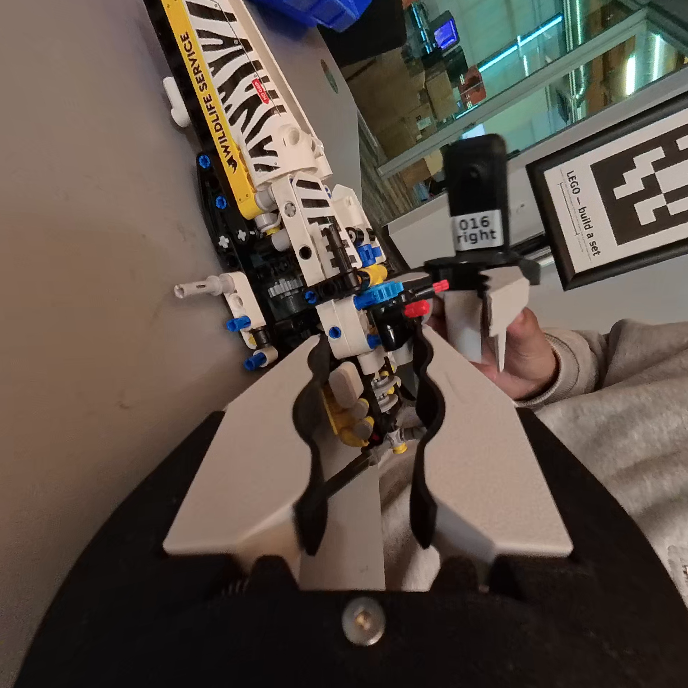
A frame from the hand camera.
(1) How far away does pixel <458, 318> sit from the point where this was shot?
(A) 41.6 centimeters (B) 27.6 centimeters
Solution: B
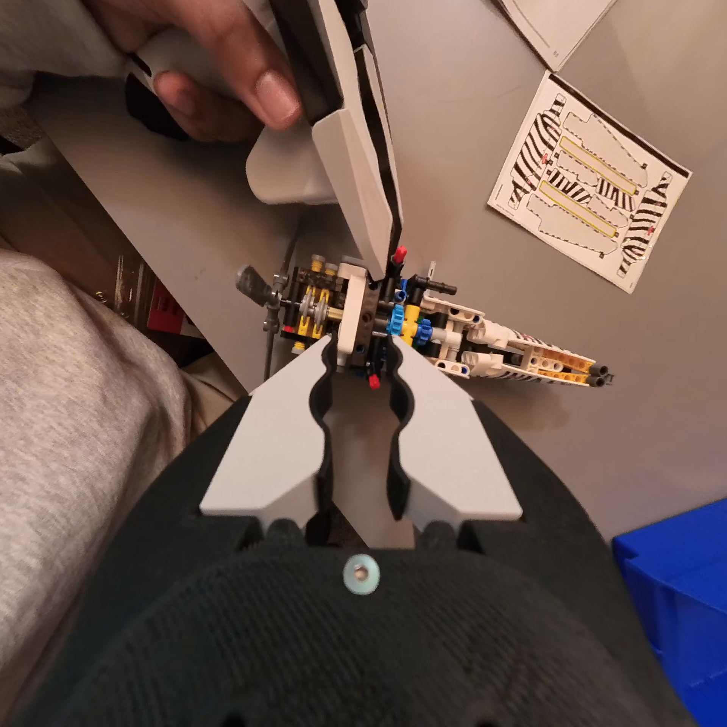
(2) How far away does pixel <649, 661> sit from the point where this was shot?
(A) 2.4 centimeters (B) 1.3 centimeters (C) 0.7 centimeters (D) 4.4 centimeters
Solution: D
